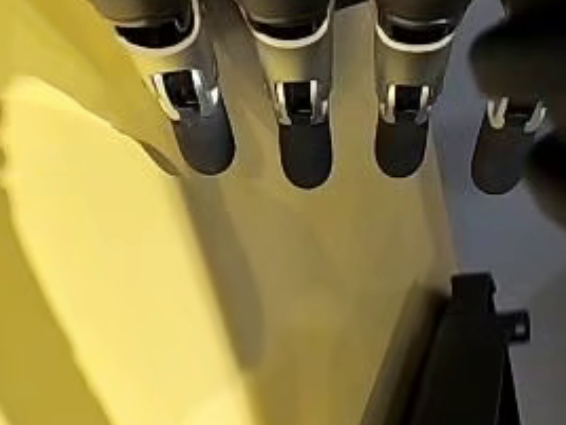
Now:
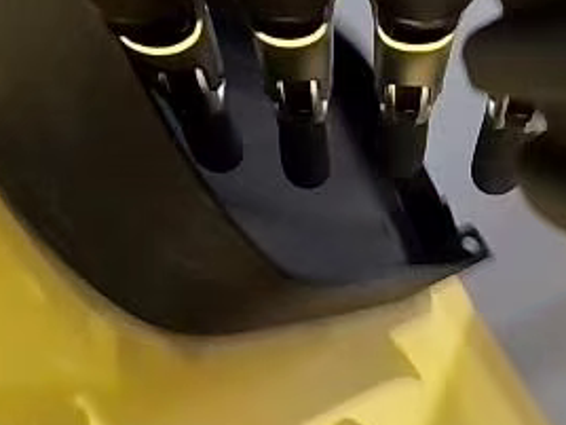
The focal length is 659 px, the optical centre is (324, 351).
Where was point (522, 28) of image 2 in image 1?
on the gripper
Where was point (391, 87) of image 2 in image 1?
on the gripper
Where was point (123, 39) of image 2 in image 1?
on the gripper
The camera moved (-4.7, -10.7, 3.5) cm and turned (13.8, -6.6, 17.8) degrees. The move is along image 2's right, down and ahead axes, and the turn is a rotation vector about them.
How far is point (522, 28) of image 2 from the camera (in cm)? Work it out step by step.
Match in image 1: it moves with the camera, so can't triangulate
Depth ~ 5.9 cm
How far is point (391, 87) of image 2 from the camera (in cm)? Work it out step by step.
Match in image 1: it moves with the camera, so can't triangulate
Depth ~ 14.6 cm
